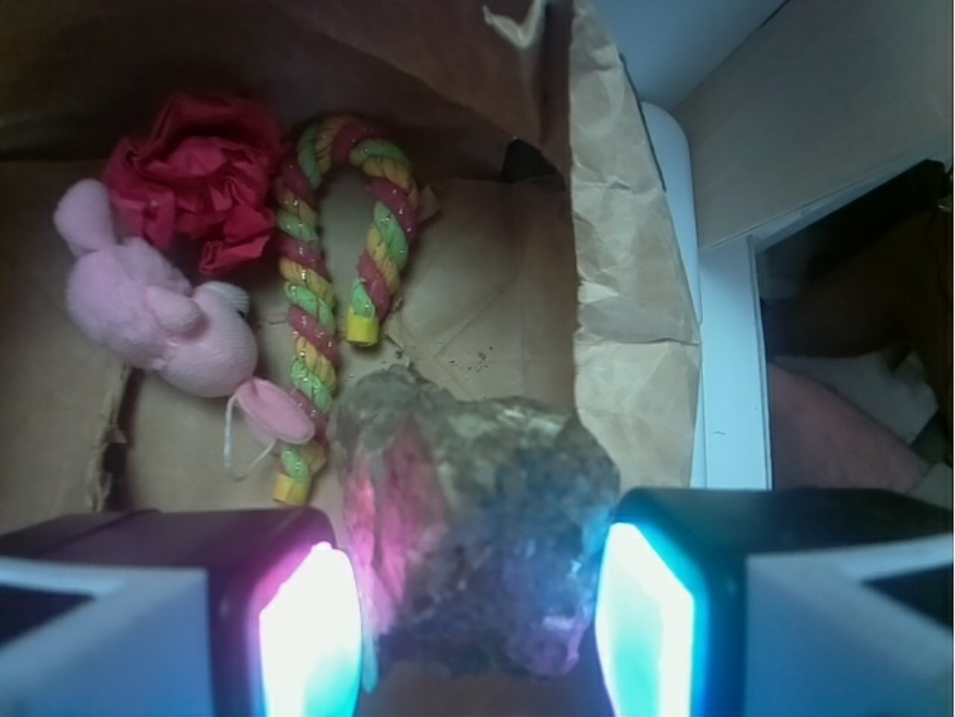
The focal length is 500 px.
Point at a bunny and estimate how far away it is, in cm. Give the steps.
Pixel: (130, 299)
Endpoints: (54, 219), (310, 437)
Size in pixels = √((310 − 54)² + (437 − 219)²) = 336 px
Actual size ≈ 10.6 cm
Distance = focal length × actual size ÷ size in pixels = 500 × 10.6 ÷ 336 = 15.8 cm
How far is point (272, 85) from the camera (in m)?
0.18
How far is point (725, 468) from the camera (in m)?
0.23
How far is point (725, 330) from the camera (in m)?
0.25
